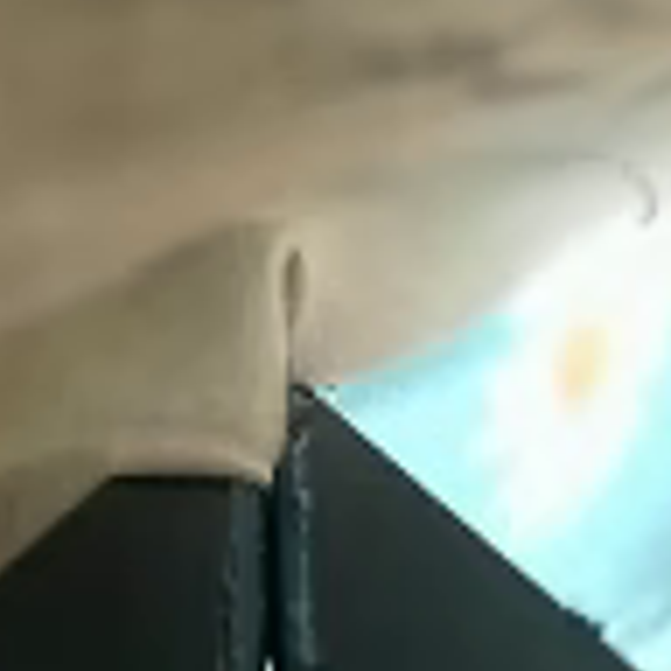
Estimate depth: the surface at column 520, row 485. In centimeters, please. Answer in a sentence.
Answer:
The z-distance from the camera to the surface at column 520, row 485 is 49.8 cm.
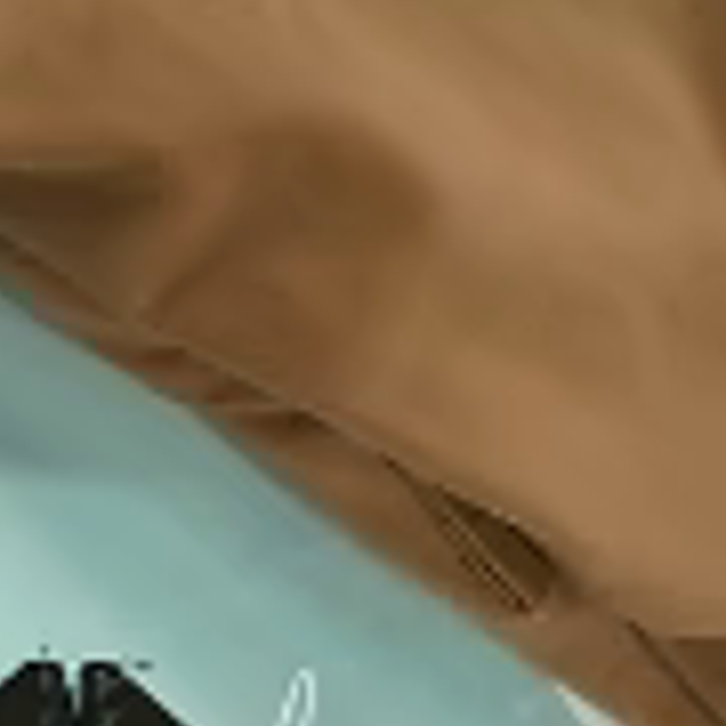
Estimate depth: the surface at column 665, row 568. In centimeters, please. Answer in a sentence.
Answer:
The z-distance from the camera to the surface at column 665, row 568 is 40.4 cm.
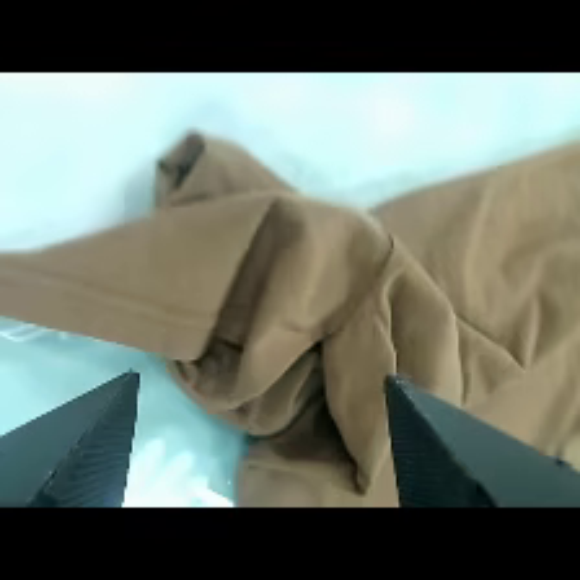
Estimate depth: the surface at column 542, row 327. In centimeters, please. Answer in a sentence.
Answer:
The z-distance from the camera to the surface at column 542, row 327 is 45.3 cm.
